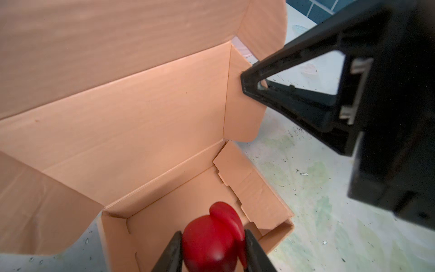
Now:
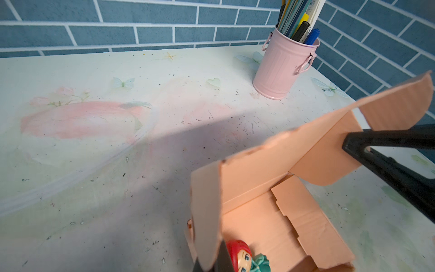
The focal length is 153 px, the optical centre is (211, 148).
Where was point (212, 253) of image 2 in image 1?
moved
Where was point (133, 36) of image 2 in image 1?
hidden
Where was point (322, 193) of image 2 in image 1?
[279, 159]
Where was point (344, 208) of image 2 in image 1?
[304, 173]
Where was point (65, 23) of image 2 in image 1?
out of view
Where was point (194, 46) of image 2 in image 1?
hidden
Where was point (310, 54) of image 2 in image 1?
out of view
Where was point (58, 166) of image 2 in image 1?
out of view
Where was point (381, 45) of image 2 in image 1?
out of view
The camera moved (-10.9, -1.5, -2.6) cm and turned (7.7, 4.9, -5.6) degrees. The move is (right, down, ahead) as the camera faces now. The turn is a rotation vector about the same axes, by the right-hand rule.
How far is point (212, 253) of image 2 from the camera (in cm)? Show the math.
Same point in image 1: it moved, so can't triangulate
Estimated depth ~ 7.3 cm
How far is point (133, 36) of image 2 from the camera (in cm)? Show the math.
Same point in image 1: hidden, so can't triangulate
Estimated depth ~ 37.0 cm
